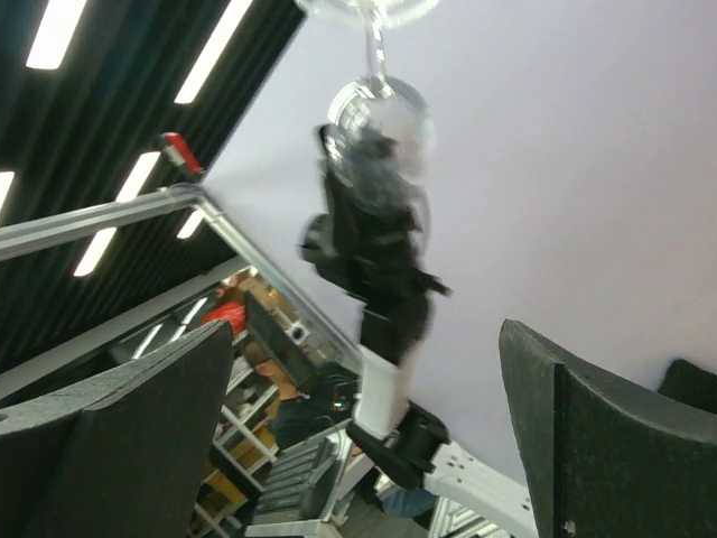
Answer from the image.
Determine whether the spot at (119,85) is positioned farther from the camera than the spot at (141,321).
no

Depth reading at the spot at (82,99)?
2.20 m

Need depth of the spot at (275,210) from the camera.
0.94 m

